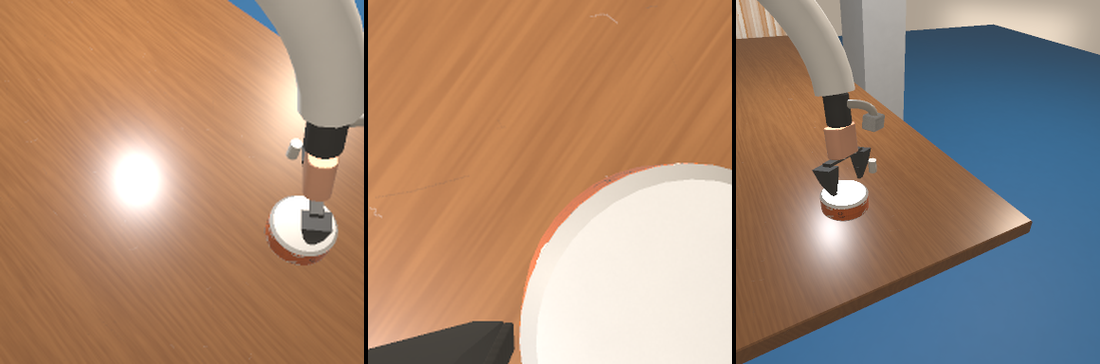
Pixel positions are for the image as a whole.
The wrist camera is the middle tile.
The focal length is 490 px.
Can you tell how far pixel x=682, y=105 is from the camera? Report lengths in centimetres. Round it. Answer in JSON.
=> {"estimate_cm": 15}
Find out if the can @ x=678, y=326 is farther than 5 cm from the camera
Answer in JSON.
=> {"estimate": true}
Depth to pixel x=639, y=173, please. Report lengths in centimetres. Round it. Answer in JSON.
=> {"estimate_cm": 12}
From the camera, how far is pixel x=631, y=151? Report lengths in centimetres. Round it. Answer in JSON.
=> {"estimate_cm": 15}
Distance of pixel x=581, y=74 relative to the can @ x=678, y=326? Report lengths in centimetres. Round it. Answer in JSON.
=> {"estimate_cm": 8}
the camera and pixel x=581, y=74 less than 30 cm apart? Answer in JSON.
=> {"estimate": true}
